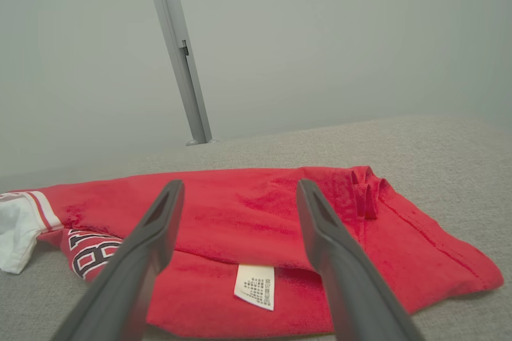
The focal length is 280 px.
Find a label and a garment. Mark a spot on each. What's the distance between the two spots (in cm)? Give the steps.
Label: at (256, 275), depth ≈ 18.2 cm
Garment: at (238, 218), depth ≈ 22.2 cm
Gap in the image plane ≈ 3.2 cm
Depth gap = 22.2 - 18.2 = 4.0 cm
Total distance = √(gap in the image plane² + depth gap²) = √(3.2² + 4.0²) = 5.1 cm
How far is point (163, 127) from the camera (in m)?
0.767
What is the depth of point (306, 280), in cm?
17.7
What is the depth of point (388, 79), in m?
0.663
